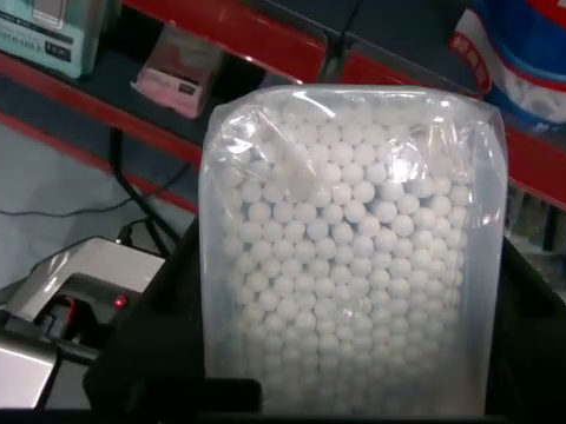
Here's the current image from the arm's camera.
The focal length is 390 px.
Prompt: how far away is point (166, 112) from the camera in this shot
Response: 28.0 inches

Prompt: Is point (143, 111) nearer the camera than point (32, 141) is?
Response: yes

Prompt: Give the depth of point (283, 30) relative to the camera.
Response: 10.3 inches

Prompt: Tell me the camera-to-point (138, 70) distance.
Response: 28.4 inches

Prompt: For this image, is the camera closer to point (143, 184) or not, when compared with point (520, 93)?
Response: no

